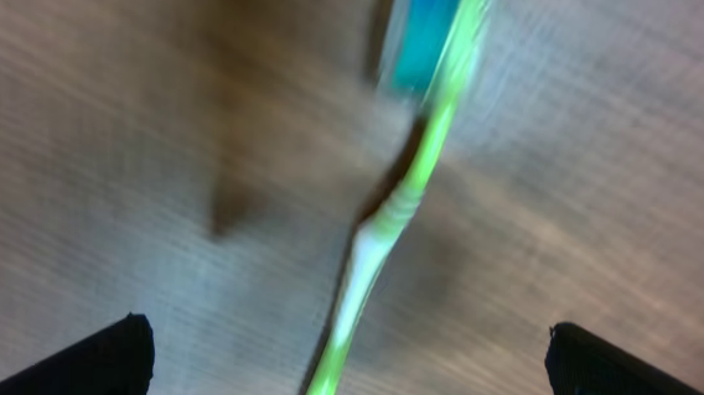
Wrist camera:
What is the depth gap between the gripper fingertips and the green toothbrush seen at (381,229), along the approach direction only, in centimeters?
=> Around 3.3 cm to go.
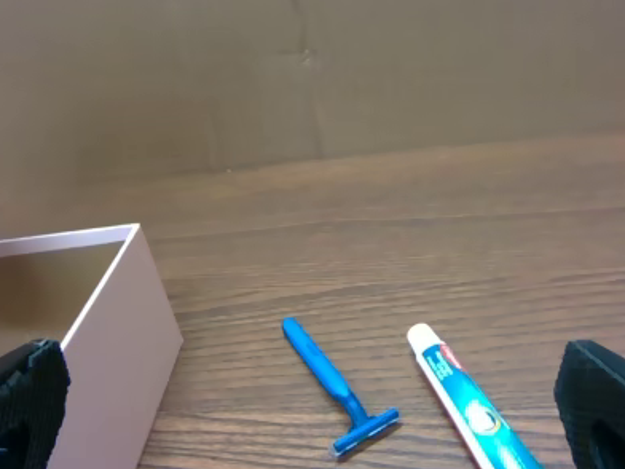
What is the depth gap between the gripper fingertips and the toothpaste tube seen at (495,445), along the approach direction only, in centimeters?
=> Around 10.3 cm to go.
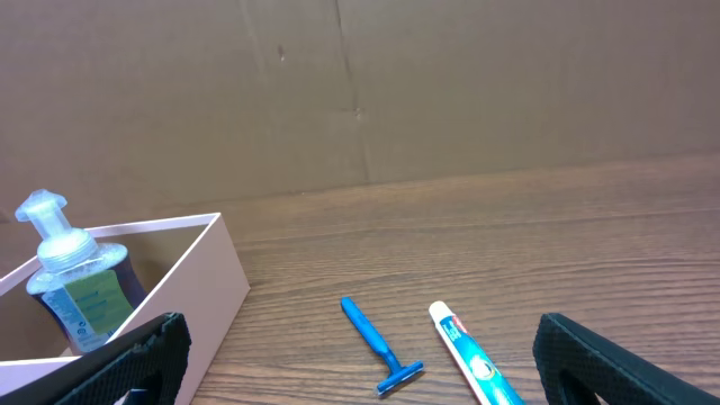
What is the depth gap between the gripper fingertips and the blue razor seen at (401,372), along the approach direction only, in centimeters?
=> Around 13.0 cm to go.
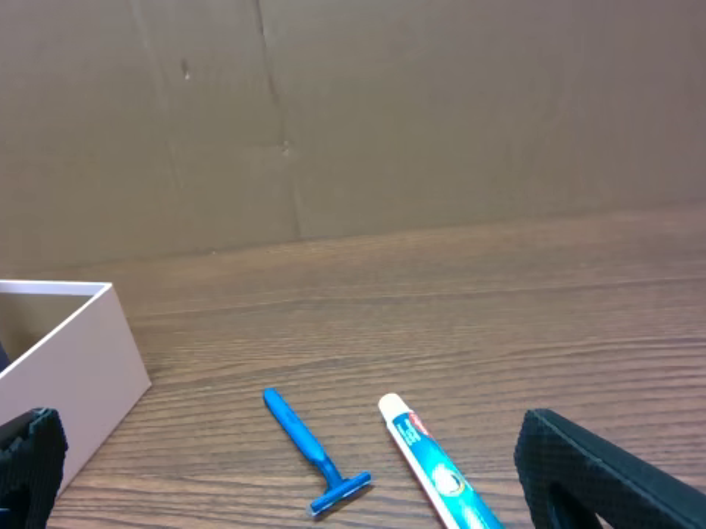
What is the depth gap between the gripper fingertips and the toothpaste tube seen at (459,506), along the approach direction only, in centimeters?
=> Around 10.3 cm to go.
